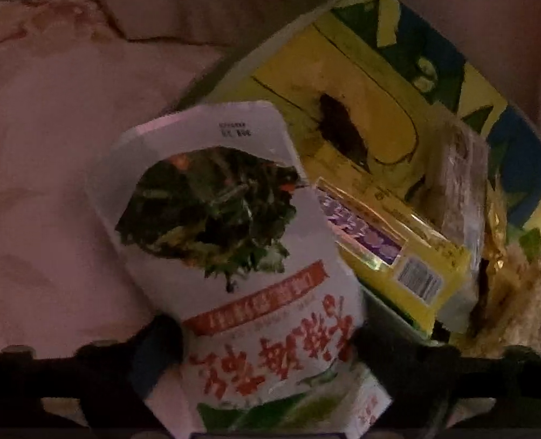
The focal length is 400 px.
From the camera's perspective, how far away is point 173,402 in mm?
129

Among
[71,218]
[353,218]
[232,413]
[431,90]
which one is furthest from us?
[431,90]

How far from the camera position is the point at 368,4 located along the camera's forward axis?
29.7 centimetres

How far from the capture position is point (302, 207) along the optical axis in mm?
135

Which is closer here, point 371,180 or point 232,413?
point 232,413

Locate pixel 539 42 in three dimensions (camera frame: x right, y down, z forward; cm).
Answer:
(23.4, -15.6, 26.6)

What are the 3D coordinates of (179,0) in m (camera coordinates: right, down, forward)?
(-0.060, -0.145, 0.232)

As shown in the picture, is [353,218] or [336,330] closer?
[336,330]

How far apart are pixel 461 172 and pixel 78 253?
0.713 ft

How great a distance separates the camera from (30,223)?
0.140 metres

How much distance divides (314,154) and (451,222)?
8.7 cm

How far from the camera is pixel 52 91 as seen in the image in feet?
0.546

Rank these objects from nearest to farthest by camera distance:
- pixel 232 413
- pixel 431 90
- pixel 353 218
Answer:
pixel 232 413, pixel 353 218, pixel 431 90

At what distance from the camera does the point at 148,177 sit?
12.6cm

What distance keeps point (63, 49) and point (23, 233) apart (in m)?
0.105

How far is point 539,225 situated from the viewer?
0.987 ft

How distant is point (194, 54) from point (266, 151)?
0.412 ft

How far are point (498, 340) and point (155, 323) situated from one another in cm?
18.3

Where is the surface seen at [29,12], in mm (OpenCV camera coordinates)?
(-137, -119, 175)

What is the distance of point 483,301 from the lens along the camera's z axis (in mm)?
202

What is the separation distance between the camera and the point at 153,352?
10.8 cm

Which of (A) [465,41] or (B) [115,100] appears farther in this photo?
(A) [465,41]

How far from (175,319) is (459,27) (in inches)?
13.21
